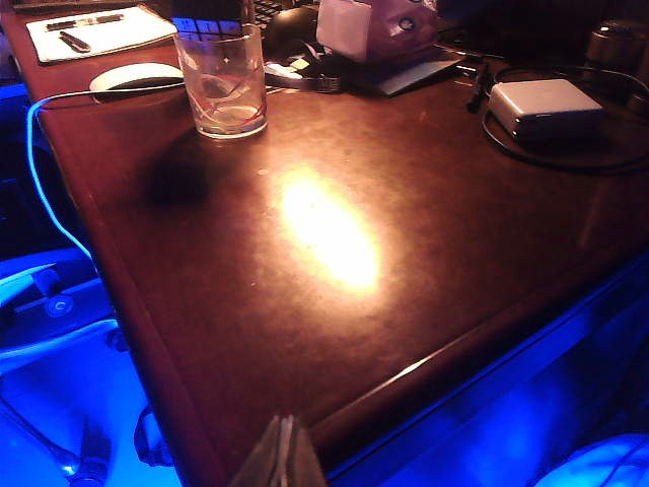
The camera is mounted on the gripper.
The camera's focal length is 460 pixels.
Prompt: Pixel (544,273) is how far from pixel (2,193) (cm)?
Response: 102.7 cm.

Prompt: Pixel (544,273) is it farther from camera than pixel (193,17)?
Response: No.

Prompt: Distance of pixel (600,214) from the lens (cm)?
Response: 33.2 cm.

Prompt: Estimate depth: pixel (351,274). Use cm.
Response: 28.6 cm.

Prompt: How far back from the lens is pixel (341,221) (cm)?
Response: 33.3 cm.

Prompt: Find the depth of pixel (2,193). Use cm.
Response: 92.9 cm.

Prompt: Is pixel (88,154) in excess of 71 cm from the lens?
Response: No.

